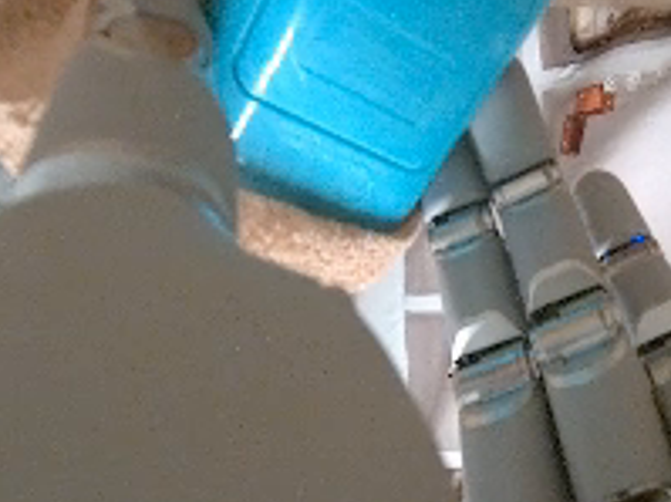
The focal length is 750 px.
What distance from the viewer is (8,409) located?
5.0 centimetres

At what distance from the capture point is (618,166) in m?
0.596

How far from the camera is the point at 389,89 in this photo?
0.388 ft

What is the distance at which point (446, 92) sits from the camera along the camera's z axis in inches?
4.68

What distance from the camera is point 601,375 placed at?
109 millimetres

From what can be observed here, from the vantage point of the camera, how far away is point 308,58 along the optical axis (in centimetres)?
11.6

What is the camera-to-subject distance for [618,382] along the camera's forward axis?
10.7cm

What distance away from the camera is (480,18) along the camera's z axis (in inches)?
4.39

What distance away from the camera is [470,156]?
14.3 centimetres
